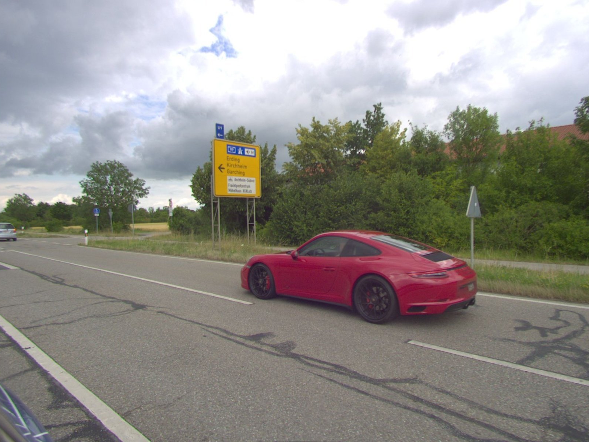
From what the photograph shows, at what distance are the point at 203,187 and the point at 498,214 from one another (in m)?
20.2

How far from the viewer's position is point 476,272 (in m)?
4.35

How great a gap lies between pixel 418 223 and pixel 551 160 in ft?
20.7

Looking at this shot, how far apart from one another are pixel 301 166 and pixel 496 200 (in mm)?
11848

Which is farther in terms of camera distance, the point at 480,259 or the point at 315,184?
the point at 315,184

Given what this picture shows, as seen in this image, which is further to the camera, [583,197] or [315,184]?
[315,184]

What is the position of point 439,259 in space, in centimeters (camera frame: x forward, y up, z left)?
(479, -49, -191)

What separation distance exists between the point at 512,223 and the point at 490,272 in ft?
38.5

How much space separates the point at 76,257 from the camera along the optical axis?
15.8 m

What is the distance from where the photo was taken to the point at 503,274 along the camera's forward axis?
13.9ft

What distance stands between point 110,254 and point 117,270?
250 inches

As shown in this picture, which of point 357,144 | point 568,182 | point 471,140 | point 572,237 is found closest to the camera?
point 572,237

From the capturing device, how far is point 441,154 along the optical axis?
827 inches

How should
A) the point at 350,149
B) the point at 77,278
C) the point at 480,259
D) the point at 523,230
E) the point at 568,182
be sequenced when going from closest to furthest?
1. the point at 480,259
2. the point at 77,278
3. the point at 523,230
4. the point at 568,182
5. the point at 350,149

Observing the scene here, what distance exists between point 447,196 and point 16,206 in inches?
2952

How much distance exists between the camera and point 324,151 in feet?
75.7

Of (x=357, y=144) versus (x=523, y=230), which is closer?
(x=523, y=230)

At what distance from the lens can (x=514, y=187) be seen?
1595 cm

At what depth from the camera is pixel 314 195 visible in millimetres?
21696

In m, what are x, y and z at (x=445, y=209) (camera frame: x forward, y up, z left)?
(16.34, 0.53, -6.77)

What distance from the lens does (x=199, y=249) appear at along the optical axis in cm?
1598

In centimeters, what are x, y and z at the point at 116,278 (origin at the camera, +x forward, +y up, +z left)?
(959, -145, 459)

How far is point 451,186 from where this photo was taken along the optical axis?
62.9 ft
